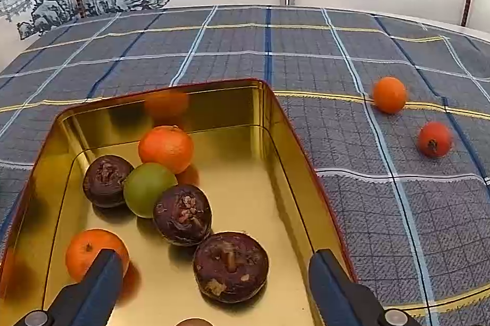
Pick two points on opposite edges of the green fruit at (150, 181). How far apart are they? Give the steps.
Physical span ≈ 3.6 cm
Endpoints: (130, 210), (162, 165)
Apparent span = √((162 - 130)² + (210 - 165)²) = 55 px
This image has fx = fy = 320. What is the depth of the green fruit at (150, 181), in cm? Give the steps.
Distance = focal length × physical span / apparent span = 320 × 3.6 / 55 = 20.9 cm
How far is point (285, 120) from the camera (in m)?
0.208
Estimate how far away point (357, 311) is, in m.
0.070
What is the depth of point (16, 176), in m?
0.266
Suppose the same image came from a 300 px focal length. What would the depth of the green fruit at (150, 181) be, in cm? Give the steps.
Distance = focal length × physical span / apparent span = 300 × 3.6 / 55 = 19.6 cm
